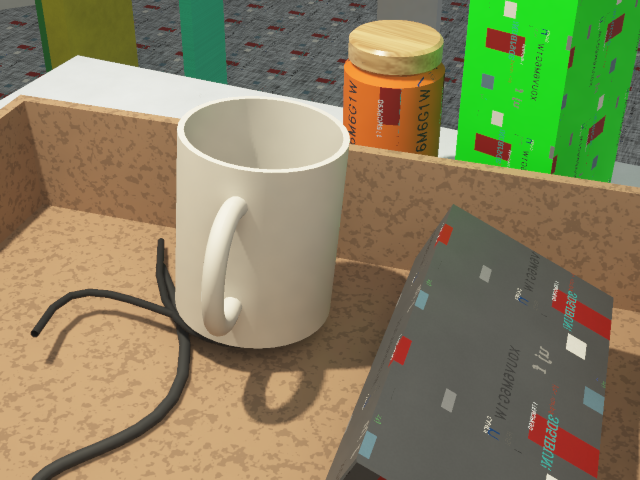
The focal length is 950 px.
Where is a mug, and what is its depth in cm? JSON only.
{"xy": [265, 215], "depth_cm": 42.5}
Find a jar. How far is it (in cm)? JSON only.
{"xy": [394, 87], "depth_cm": 54.5}
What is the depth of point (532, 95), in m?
0.493
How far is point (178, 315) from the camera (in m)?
0.487
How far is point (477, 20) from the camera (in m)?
0.495
